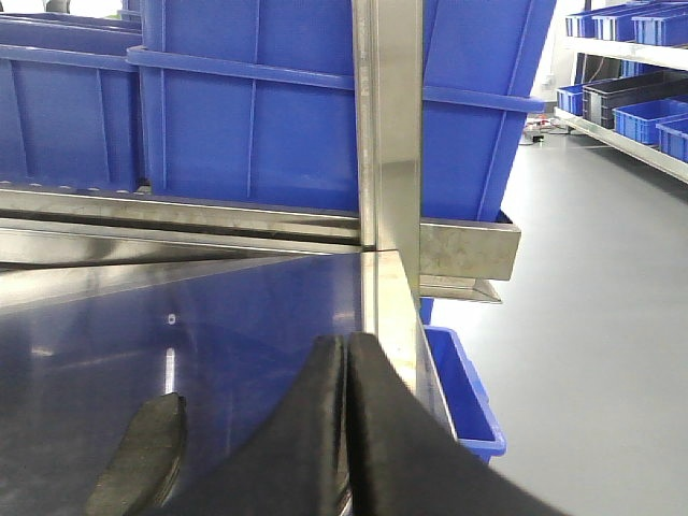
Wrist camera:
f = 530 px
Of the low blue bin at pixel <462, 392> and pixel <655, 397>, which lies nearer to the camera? The low blue bin at pixel <462, 392>
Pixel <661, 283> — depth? 213.4 cm
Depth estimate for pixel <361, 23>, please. 50.2 cm
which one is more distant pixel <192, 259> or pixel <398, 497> Pixel <192, 259>
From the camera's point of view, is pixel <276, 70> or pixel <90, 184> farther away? Pixel <90, 184>
